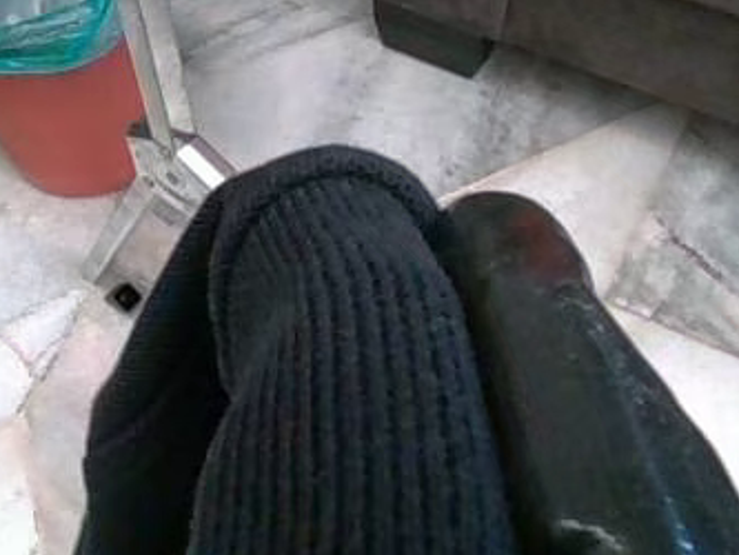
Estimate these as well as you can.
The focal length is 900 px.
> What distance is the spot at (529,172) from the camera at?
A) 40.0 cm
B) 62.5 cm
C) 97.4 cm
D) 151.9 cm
C) 97.4 cm
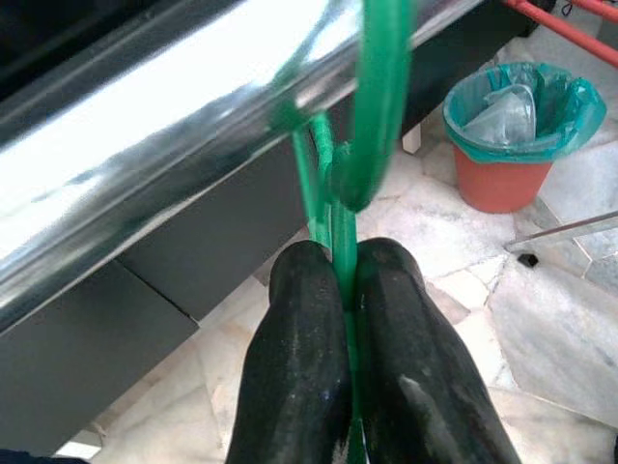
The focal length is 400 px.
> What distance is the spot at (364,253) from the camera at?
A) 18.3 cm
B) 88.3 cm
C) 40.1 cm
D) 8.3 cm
D) 8.3 cm
